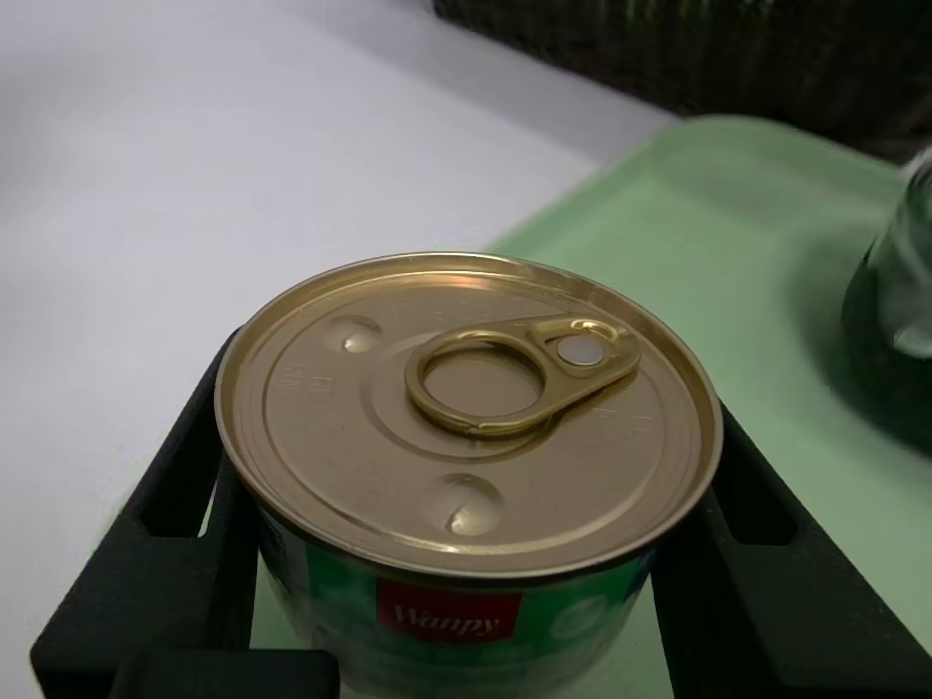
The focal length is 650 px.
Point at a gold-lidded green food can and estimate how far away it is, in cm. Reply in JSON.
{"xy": [466, 410], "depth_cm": 8.6}
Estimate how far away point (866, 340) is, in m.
0.158
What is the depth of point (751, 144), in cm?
23.8
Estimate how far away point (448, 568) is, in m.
0.067
